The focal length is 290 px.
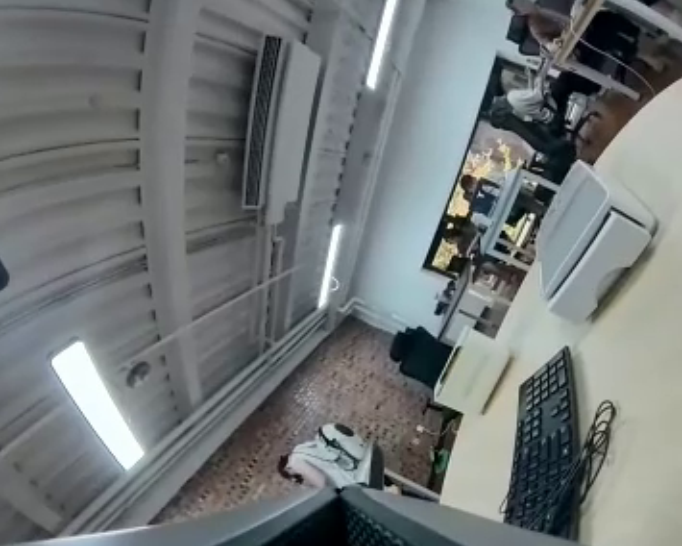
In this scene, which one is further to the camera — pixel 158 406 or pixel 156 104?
pixel 158 406

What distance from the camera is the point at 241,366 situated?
3.49 m

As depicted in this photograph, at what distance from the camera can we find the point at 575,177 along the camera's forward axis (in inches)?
17.62

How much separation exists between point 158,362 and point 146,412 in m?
0.53

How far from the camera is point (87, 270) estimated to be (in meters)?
1.55

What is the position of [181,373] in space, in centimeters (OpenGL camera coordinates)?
(-144.5, -84.5, -230.0)

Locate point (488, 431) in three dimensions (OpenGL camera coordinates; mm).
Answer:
(331, -334, -529)

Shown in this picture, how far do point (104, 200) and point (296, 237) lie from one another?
2.00 meters

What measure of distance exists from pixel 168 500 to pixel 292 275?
9.106 feet

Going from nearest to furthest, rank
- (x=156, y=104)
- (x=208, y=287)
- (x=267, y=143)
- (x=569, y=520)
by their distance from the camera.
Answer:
(x=569, y=520) → (x=156, y=104) → (x=267, y=143) → (x=208, y=287)

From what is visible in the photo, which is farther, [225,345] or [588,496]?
[225,345]

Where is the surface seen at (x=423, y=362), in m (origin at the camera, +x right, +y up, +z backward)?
(0.788, -0.821, -2.583)

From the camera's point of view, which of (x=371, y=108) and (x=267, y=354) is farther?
(x=371, y=108)

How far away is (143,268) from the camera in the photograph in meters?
1.98

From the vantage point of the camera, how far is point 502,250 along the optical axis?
346.1cm

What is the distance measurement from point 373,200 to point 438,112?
1.61 metres

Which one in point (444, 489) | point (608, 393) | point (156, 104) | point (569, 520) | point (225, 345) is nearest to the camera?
point (569, 520)

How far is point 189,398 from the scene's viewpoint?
240.9cm

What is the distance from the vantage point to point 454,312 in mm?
3028

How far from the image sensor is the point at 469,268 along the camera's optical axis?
3.22m

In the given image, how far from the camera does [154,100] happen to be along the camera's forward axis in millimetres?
1515

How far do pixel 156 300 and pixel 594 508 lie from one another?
2.54 metres

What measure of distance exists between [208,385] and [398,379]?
8.869ft
